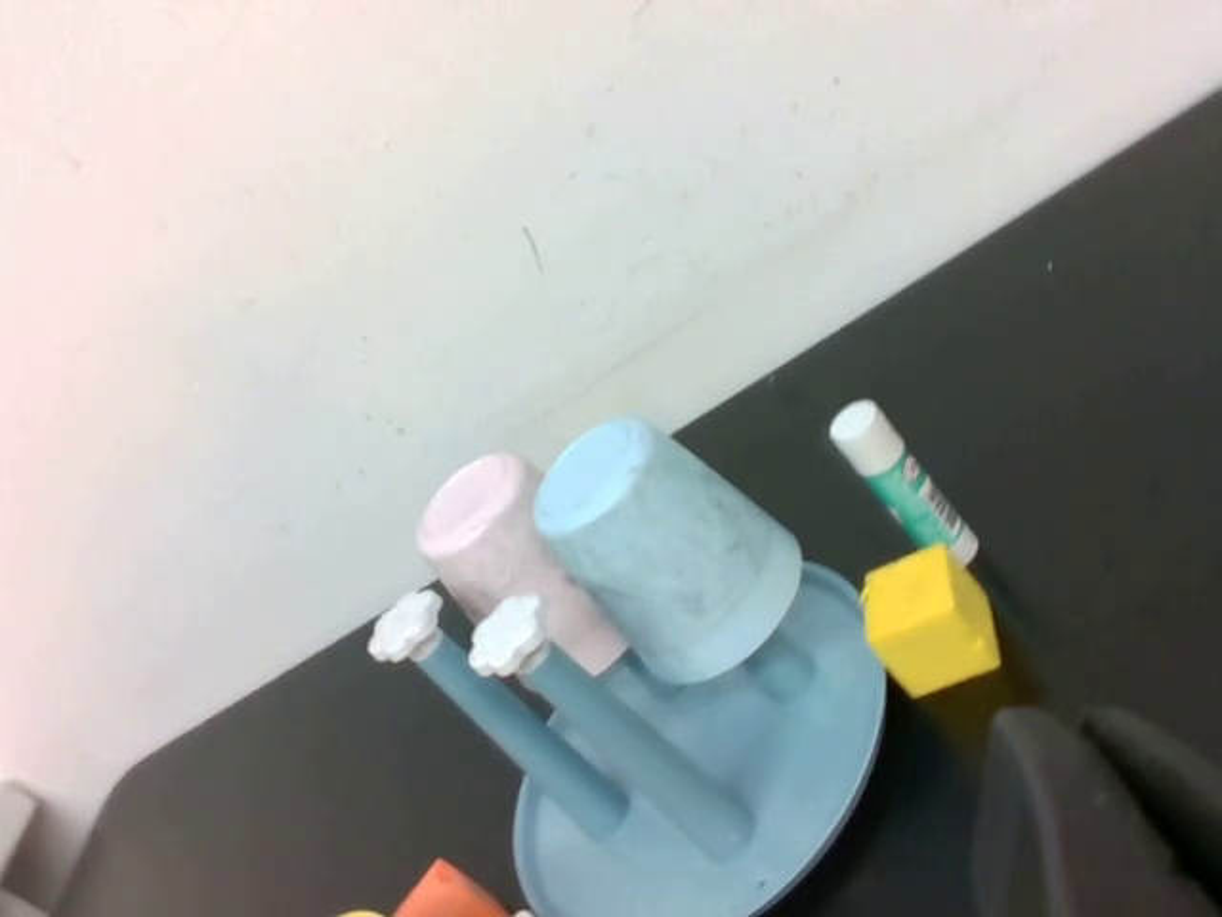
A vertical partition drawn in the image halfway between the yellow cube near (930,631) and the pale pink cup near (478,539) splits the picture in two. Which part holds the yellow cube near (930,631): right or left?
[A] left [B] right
[B] right
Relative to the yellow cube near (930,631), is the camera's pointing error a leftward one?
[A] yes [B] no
[A] yes
